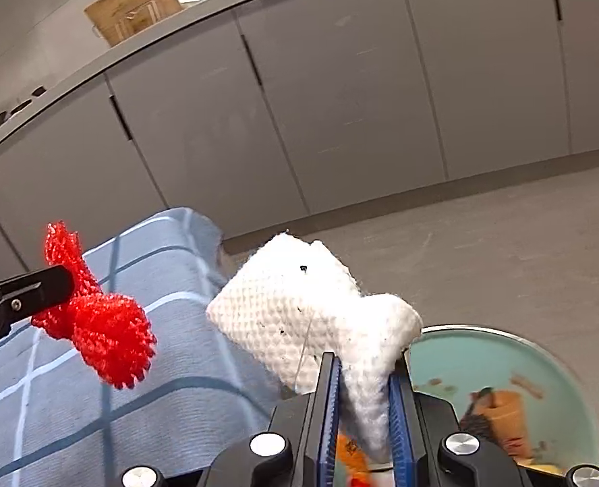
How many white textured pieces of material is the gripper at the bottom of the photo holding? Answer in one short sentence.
The gripper is holding one white textured piece.
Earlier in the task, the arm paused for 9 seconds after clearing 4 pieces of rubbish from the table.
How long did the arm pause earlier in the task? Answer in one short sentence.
The arm paused for 9 seconds.
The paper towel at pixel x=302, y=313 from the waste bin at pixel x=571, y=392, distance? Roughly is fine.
Approximately 241 mm.
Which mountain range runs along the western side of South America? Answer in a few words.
The Andes
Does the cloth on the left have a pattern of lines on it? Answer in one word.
Yes
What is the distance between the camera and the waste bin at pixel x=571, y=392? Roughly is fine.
Approximately 245 mm.
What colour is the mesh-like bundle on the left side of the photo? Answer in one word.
Red
